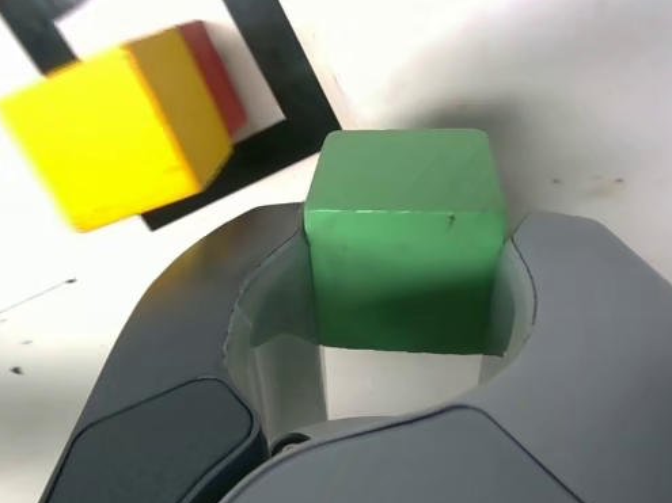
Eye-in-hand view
Tell me the distance between the camera and the surface at (144, 483).
Answer: I'd estimate 0.062 m.
In three-dimensional space, how far apart are the surface at (139, 353) and the surface at (350, 228)?
Answer: Looks like 0.045 m.
Give the 3D distance separating the surface at (215, 12) and the surface at (445, 183).
Answer: 0.130 m
Find the depth of the surface at (116, 472).
Answer: That's 0.063 m.
how far away is the surface at (215, 12) from the camera in this shot
Answer: The surface at (215, 12) sits about 0.191 m away.
Tell me the distance between the camera and the surface at (445, 183).
Answer: Looks like 0.106 m.
